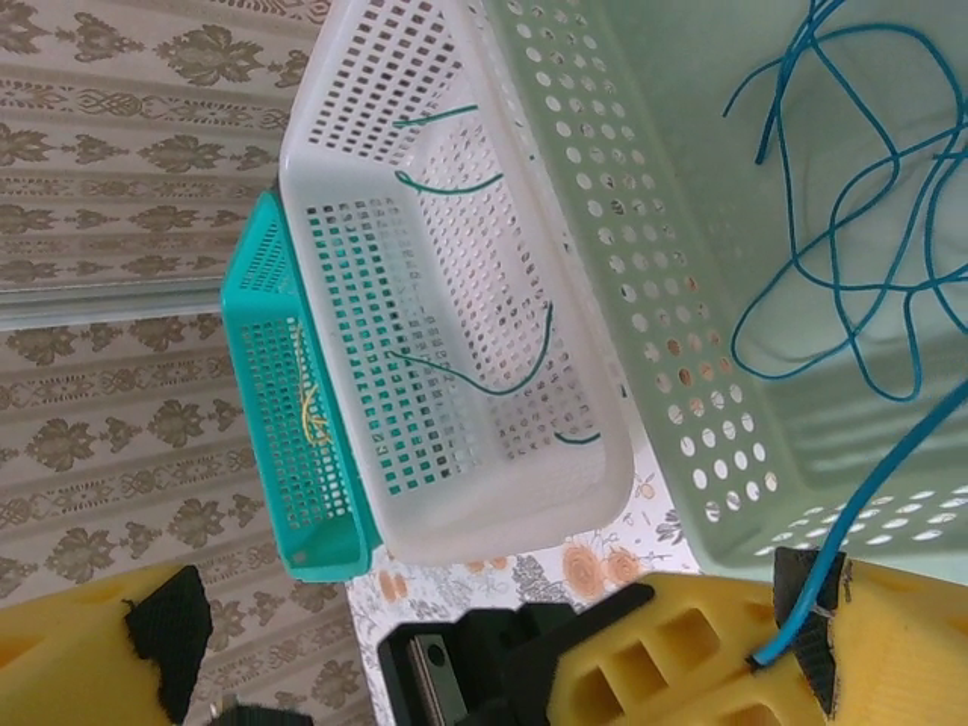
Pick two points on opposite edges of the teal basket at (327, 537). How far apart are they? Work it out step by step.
Real size ≈ 35.4 cm
Opposite edges: (239, 243), (339, 579)
Size in the image = √((339 - 239)² + (579 - 243)²) = 351 px
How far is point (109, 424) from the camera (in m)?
0.78
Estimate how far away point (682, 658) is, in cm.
11.8
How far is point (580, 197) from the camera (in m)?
0.27
